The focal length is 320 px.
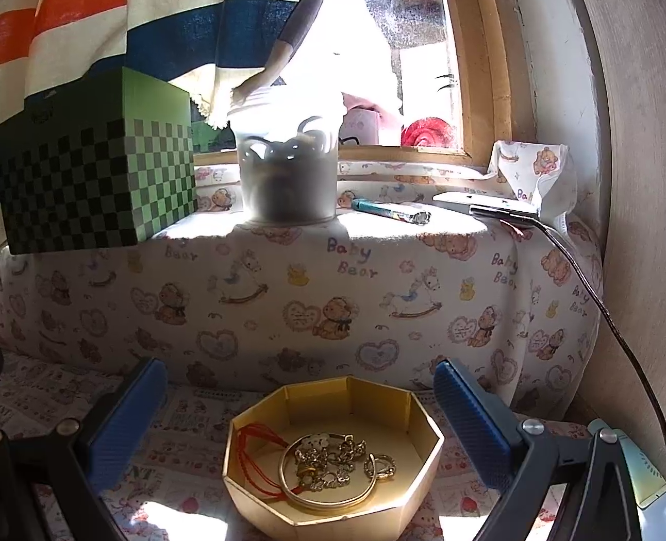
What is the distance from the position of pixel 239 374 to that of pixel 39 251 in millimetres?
216

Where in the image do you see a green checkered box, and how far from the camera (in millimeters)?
[98, 168], 169 millimeters

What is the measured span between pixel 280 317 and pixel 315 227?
0.07m

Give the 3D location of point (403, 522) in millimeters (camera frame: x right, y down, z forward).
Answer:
(40, 128, 120)

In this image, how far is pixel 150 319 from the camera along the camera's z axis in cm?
23.3

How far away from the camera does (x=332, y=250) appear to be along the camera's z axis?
0.22 meters

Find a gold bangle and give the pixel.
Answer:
[330,497]

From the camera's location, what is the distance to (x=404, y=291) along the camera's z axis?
0.23 metres

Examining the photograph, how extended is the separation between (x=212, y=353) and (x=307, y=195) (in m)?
0.15

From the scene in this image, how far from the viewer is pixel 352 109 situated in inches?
14.56

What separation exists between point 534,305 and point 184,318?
300mm

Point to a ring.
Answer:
(387, 468)

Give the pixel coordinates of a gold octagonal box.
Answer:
(428, 456)

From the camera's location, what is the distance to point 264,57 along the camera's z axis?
20.9 cm

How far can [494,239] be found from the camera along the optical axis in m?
0.22

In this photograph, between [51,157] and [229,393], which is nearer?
[51,157]

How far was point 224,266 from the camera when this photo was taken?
8.76 inches

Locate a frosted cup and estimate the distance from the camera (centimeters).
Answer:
(286, 178), 22.0 centimeters

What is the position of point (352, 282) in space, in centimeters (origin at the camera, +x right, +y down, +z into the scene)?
(1.4, 0.8, 22.6)

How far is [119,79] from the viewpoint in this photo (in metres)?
0.15

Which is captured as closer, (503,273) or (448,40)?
(503,273)

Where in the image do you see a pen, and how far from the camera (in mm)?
(389, 212), 252 mm

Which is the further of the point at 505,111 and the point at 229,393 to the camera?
the point at 505,111
